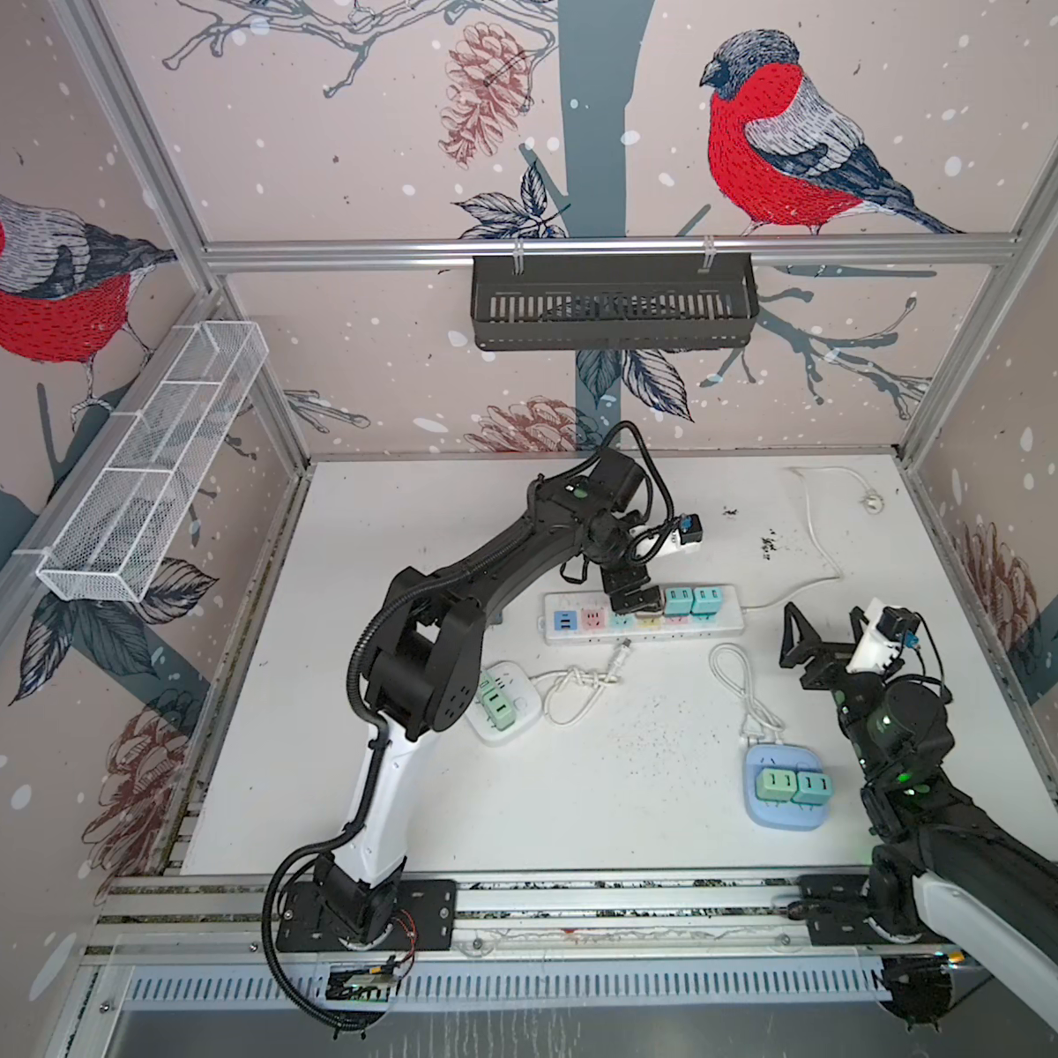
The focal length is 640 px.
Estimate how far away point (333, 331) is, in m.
1.080
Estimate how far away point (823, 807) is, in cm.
80.0
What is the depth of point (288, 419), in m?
1.208
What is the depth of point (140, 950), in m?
0.745
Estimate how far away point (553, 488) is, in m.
0.726
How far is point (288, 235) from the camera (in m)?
0.946
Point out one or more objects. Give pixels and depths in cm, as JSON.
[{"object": "white wire mesh basket", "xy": [140, 479], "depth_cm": 77.8}, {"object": "white power strip cable", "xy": [803, 555], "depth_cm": 108.3}]
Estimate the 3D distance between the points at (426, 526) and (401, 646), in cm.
58.1
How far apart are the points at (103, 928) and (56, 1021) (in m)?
0.086
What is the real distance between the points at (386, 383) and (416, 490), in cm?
20.2
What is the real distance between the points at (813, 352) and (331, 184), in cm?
81.0
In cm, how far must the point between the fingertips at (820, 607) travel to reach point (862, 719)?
15.9
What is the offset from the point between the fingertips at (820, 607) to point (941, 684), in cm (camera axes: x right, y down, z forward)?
5.7, 5.2, -16.9
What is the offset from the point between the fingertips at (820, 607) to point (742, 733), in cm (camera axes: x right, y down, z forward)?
-8.4, 18.2, 6.0
